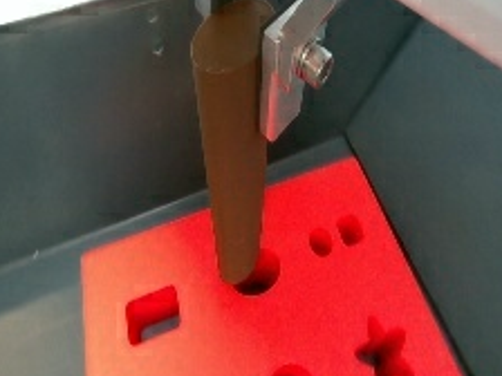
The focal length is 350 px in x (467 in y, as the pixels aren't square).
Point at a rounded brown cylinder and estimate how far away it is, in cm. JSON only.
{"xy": [227, 48], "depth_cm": 12.7}
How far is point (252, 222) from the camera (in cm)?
19.4
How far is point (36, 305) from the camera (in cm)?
28.9
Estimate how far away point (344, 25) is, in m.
0.306
